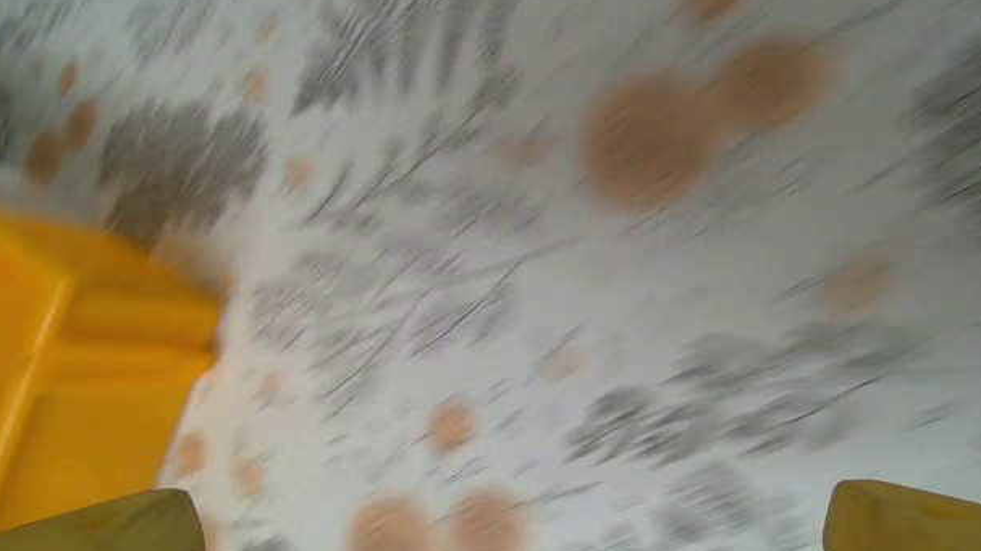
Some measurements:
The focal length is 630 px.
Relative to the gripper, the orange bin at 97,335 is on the left.
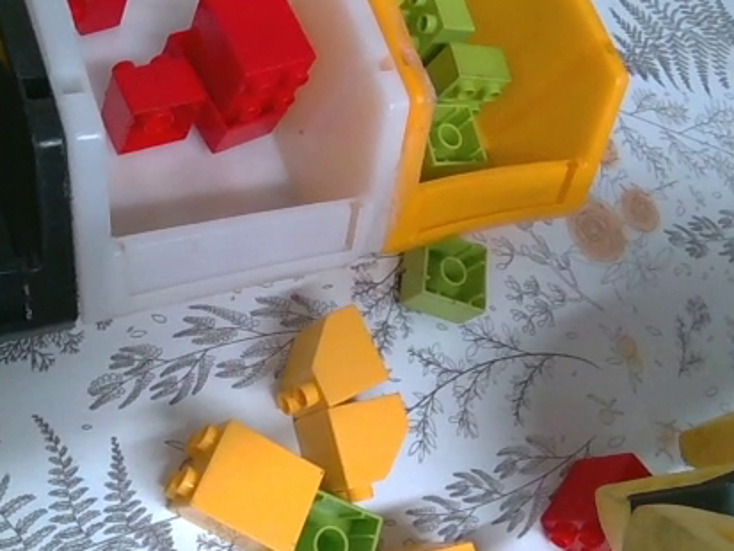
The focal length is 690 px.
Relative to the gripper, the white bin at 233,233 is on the left.
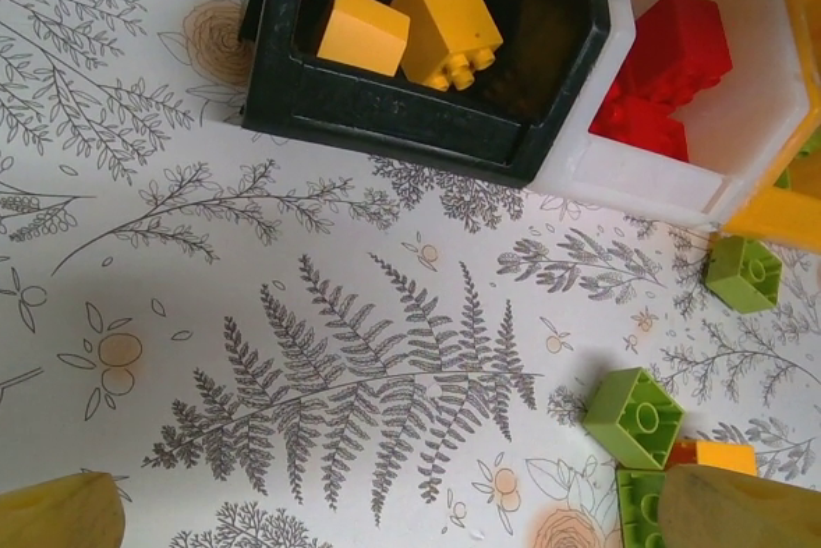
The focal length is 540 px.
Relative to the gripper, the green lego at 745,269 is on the right.
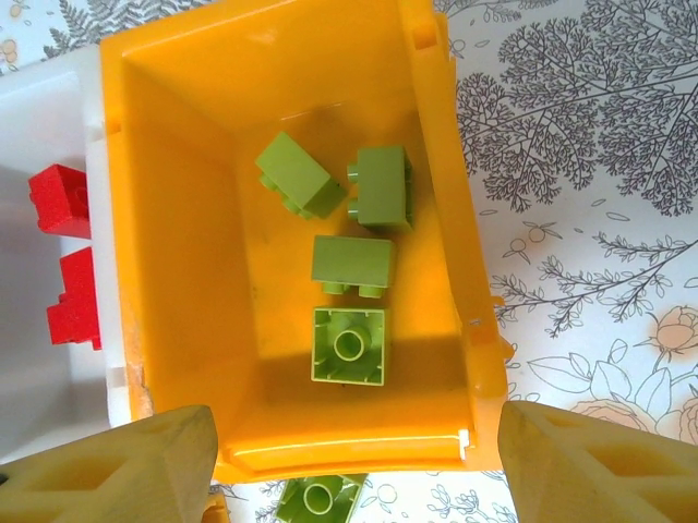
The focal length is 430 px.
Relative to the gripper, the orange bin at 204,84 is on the left.
